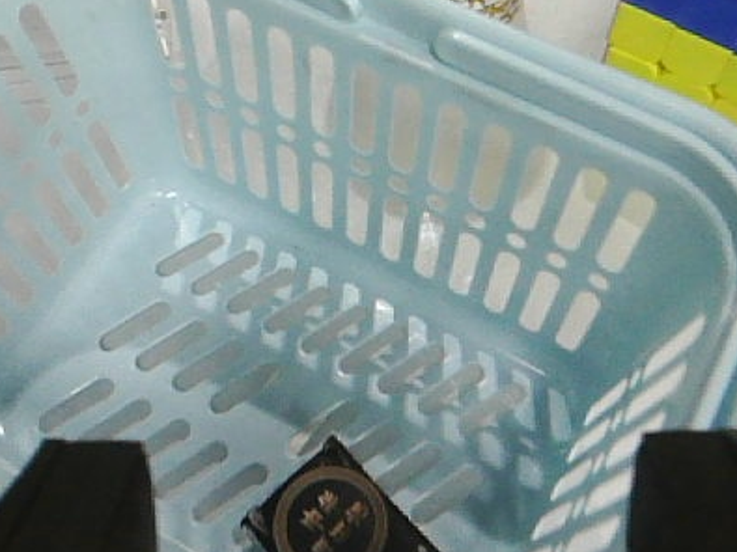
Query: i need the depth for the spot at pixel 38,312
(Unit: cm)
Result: 44.0 cm.
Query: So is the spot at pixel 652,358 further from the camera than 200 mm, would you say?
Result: Yes.
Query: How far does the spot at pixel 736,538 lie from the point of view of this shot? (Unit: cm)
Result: 9.2 cm.
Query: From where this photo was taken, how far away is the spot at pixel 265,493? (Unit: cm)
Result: 42.0 cm.
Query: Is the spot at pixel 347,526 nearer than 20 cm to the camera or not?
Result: No.
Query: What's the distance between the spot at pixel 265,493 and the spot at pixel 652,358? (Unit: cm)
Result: 18.3 cm.
